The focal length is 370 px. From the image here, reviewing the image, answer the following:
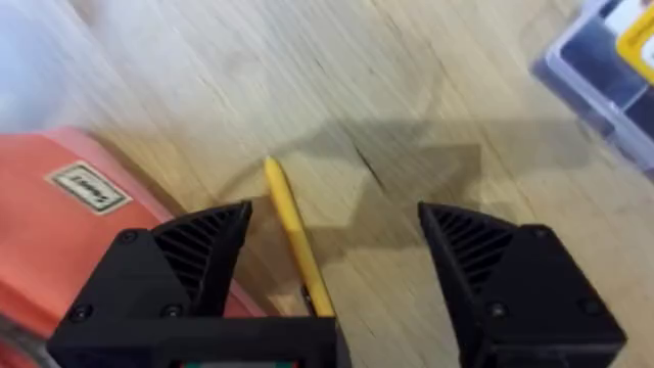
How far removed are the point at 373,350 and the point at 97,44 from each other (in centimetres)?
26.2

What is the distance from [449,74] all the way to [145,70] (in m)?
0.186

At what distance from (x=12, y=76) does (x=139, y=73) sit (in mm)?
87

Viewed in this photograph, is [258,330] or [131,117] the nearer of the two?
[258,330]

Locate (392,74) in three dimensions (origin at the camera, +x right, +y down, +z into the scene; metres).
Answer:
(0.036, -0.062, 0.222)

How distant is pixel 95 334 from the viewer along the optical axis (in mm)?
102

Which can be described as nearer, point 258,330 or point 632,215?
point 258,330

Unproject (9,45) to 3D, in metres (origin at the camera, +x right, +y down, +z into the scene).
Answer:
(-0.207, -0.086, 0.241)

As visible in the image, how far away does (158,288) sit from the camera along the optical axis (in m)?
0.118

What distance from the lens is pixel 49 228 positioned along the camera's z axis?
17.9 cm

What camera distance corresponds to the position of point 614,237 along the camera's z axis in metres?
0.219

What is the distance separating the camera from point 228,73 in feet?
0.755

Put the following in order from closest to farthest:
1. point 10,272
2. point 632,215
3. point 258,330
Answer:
point 258,330 < point 10,272 < point 632,215

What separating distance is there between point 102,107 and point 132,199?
0.232 feet

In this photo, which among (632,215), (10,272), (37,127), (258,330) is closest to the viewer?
(258,330)

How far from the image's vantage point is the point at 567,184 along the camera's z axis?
0.219m

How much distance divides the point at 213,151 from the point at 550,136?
7.97 inches

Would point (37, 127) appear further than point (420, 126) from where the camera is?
Yes

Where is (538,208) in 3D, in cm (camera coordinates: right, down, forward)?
(12.2, 1.7, 22.1)

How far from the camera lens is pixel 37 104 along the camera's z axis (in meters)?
0.243

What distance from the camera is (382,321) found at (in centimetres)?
23.7

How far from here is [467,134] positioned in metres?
0.221

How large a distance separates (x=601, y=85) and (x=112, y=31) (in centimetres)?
27.8
